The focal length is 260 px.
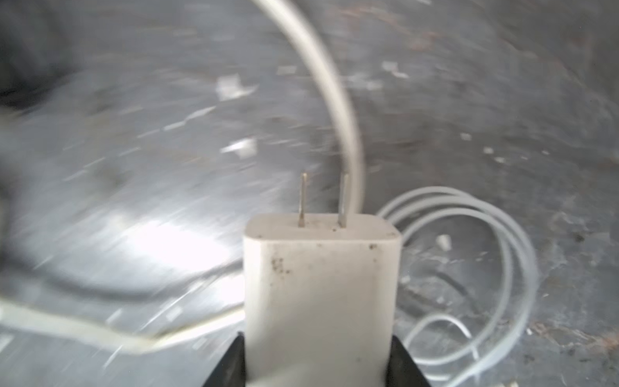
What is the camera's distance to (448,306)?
0.141 metres

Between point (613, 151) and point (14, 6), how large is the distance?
27.7 centimetres

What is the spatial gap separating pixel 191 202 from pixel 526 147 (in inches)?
6.49

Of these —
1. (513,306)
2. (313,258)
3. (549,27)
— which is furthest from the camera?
(513,306)

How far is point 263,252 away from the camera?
7.1 cm

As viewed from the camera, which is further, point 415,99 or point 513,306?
point 513,306

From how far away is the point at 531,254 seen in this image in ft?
0.442

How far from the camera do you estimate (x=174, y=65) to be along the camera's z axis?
0.389ft

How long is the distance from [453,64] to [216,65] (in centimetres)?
10.6

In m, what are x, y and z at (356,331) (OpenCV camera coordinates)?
(0.014, 0.038, 0.076)

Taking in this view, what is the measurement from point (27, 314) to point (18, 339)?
17mm

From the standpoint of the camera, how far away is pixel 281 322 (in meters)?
0.074

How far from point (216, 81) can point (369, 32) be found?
0.231 feet

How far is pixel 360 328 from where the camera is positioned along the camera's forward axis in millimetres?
76

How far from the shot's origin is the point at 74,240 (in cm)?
13.6

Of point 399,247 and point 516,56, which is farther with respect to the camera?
point 516,56

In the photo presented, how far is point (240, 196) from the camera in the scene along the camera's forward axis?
130 millimetres

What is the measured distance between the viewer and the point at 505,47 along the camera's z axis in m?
0.115

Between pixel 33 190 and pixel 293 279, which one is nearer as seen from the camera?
pixel 293 279

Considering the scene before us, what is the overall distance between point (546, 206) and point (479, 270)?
0.045 m

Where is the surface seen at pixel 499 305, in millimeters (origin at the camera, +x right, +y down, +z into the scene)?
(106, 58, 141)

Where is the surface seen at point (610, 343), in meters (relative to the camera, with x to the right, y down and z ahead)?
(0.175, 0.082, 0.146)

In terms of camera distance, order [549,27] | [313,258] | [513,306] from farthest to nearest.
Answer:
[513,306] → [549,27] → [313,258]
